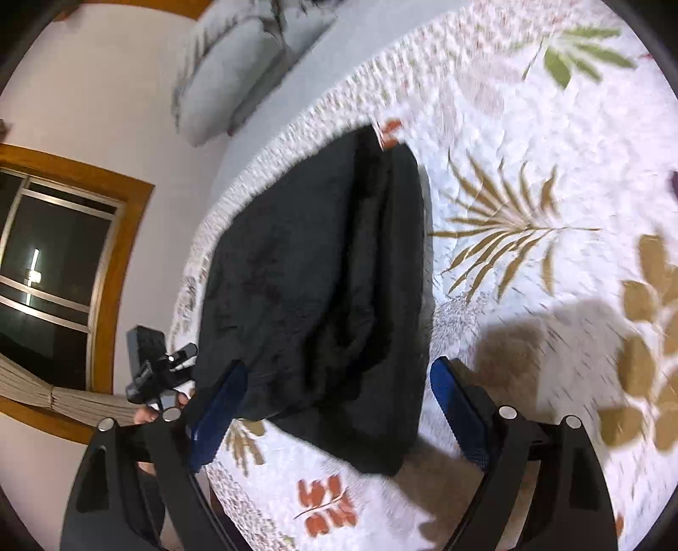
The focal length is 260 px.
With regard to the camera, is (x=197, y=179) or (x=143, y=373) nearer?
(x=143, y=373)

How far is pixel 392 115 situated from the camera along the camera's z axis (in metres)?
0.238

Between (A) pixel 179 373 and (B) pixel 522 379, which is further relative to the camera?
(A) pixel 179 373

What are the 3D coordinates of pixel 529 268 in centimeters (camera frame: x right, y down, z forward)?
(10.1, -1.1, 10.9)

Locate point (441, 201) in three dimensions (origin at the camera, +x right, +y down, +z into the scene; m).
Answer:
(0.075, -0.063, 0.170)

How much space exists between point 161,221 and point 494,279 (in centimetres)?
175.2

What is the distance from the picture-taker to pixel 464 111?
6.30 inches

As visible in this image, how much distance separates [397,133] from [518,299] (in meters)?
0.202

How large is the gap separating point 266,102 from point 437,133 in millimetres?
869

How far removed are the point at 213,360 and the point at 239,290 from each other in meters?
0.102

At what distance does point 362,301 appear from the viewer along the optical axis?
139 millimetres

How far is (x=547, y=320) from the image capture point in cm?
9.6

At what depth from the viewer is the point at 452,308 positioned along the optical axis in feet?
0.479

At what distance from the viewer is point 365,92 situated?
0.290 m

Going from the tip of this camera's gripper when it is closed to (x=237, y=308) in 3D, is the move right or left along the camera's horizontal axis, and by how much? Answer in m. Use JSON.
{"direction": "left", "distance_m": 0.091}

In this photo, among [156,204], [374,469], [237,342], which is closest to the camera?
[374,469]

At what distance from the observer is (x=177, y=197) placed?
1403mm

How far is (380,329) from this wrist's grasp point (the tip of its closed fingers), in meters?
0.027

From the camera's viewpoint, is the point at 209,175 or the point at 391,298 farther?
the point at 209,175

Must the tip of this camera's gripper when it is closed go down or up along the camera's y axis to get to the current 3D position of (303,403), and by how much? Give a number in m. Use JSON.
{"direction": "down", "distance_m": 0.039}

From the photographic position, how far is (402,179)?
5.86 inches

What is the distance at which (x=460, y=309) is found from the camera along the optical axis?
14.1 cm

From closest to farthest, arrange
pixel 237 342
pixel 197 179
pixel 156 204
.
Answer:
pixel 237 342, pixel 156 204, pixel 197 179

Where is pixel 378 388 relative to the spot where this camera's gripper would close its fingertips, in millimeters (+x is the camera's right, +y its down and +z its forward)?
(21, 18, 4)

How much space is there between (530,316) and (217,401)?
146mm

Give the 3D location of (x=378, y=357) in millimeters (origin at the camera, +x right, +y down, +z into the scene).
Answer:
(22, 37, 137)

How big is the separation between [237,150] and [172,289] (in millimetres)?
991
